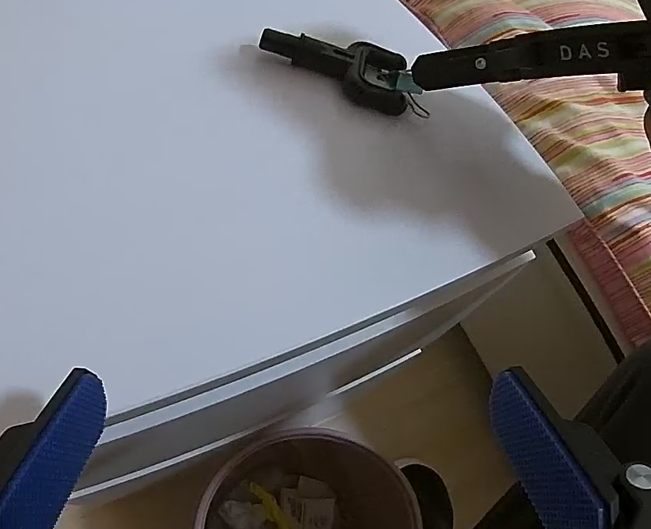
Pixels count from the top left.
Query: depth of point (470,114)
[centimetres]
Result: Its depth is about 26.7 cm.
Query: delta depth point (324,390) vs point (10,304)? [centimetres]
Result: Around 19.0 cm deeper.
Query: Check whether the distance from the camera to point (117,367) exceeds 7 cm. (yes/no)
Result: Yes.
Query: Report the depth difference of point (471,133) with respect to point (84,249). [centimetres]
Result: About 9.7 cm further away.
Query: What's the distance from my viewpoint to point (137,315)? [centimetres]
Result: Maybe 15.5 cm.
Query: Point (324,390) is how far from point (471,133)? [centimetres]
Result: approx 19.8 cm
